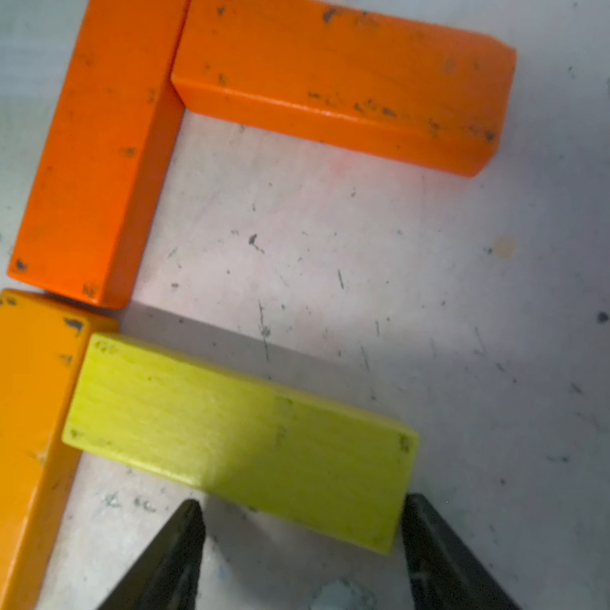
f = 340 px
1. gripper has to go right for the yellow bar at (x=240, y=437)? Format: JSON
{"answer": false}
